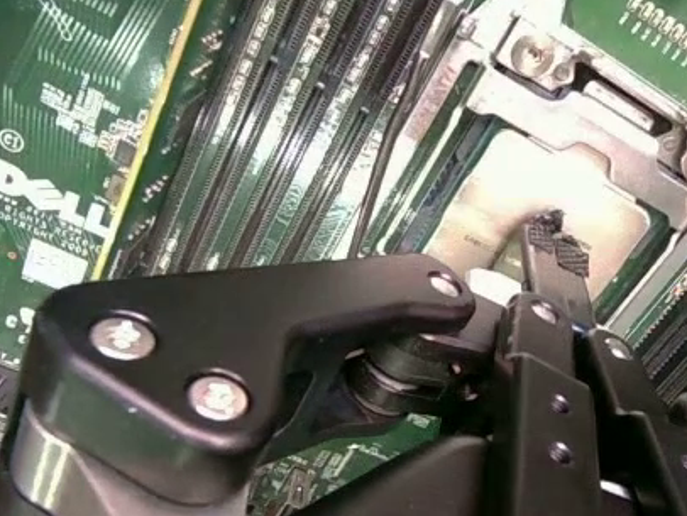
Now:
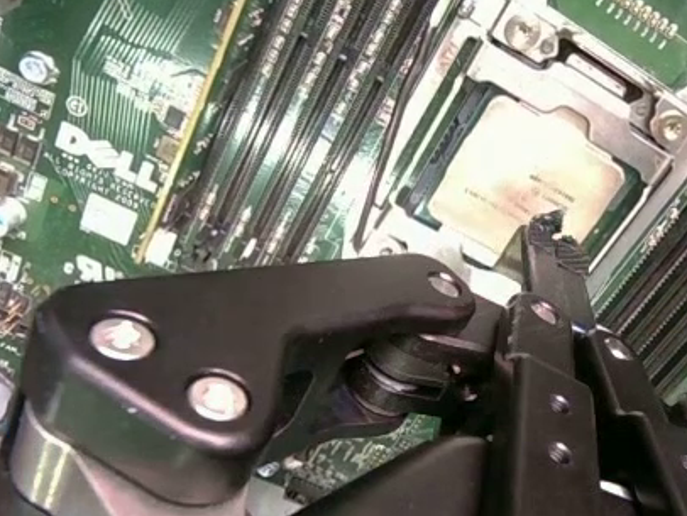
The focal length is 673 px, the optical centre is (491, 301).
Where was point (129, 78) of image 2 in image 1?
[71, 109]
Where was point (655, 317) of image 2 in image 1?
[681, 373]
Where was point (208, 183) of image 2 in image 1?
[168, 228]
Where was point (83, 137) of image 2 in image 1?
[21, 176]
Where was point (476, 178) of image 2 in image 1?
[477, 223]
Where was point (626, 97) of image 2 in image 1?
[653, 130]
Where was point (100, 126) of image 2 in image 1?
[40, 163]
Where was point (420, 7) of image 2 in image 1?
[411, 26]
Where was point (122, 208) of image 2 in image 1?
[70, 256]
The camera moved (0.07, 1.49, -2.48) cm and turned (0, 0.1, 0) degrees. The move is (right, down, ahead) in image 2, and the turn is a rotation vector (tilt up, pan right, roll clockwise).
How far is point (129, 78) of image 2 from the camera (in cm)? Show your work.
Same point in image 1: (71, 109)
Lens distortion: small
With the camera's turn undone = (71, 109) rotated by (0, -0.1, 0) degrees = (69, 109)
Disparity in x = 69 - 129 = -60 px
Pixels from centre = 69 - 491 = -422 px
Depth = (focal length * move right - pixels from centre * move ahead) / disparity = (673 * 0.07 - (-422) * (-2.48)) / (-60) = (47.11 - 1046.56) / (-60) = -999.45 / (-60) = 16.7 cm
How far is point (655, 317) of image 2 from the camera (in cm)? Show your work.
Same point in image 1: (681, 373)
Lens distortion: small
With the camera's turn undone = (681, 373) rotated by (0, -0.1, 0) degrees = (680, 373)
Disparity in y = 373 - 317 = 56 px
Pixels from centre = 373 - 301 = 72 px
Depth = (focal length * move down - pixels from centre * move ahead) / disparity = (673 * 1.49 - 72 * (-2.48)) / 56 = (1002.77 - (-178.56)) / 56 = 1181.33 / 56 = 21.1 cm
